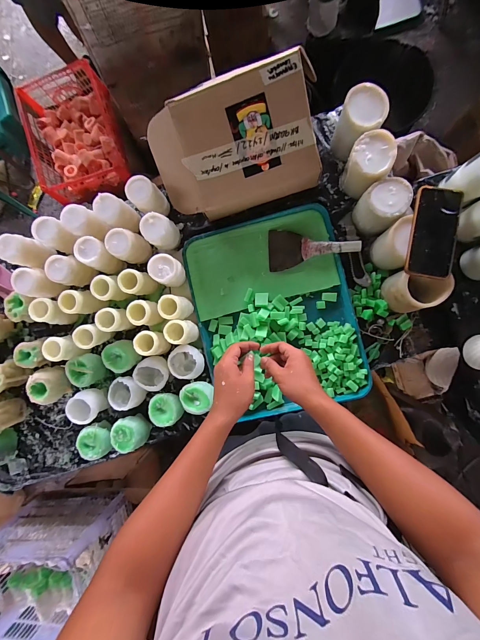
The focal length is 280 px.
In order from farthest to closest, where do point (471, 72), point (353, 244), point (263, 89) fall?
1. point (471, 72)
2. point (353, 244)
3. point (263, 89)

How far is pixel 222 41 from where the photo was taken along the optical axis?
1.08 metres

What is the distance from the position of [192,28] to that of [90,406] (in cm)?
108.9

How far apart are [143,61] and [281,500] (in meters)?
1.22

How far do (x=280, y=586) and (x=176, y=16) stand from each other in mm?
1300

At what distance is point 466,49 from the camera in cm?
120.4

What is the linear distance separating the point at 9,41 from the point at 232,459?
249.3cm

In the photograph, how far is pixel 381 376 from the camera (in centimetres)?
112.2

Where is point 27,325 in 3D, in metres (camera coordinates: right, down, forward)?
(-0.537, 0.013, 0.711)

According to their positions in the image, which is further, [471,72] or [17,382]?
[471,72]

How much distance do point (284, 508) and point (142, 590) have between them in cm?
18.8

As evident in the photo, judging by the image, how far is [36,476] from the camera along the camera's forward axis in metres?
0.69

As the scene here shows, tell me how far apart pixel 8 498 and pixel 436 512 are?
167.3 cm

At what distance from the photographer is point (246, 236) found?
646 millimetres

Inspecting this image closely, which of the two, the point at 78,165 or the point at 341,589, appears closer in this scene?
the point at 341,589

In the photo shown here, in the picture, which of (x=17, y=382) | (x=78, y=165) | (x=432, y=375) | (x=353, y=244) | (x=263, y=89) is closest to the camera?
(x=263, y=89)

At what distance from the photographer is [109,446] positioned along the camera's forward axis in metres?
0.63

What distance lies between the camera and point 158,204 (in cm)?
61.1

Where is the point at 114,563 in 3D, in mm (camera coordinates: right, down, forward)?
(-145, 282, 326)

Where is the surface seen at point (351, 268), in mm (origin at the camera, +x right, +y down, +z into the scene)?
(244, -113, 618)

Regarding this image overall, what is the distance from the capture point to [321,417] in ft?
1.47

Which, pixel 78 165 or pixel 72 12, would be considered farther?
pixel 78 165

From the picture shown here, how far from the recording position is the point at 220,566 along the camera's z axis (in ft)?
0.97
